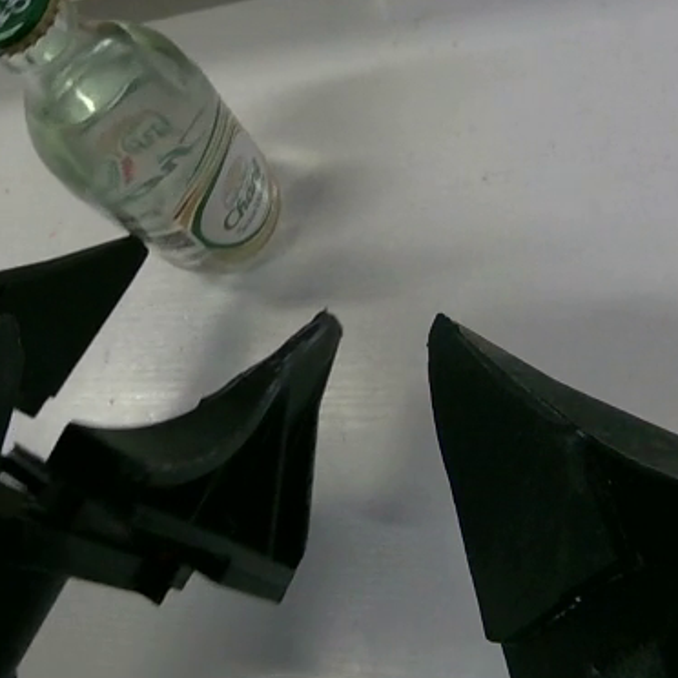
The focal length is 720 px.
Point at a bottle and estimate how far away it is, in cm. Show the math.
Pixel: (132, 126)
Opposite edges: (61, 179), (184, 57)
Span in pixels = √((184 − 61)² + (179 − 57)²) = 173 px
Physical span ≈ 5.6 cm
Distance from the camera = focal length × physical span ÷ span in pixels = 720 × 5.6 ÷ 173 = 23.3 cm
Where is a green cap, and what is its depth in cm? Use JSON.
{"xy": [15, 8], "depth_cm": 19.7}
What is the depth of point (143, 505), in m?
0.138
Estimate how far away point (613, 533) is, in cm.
7.1
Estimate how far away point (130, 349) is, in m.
0.342
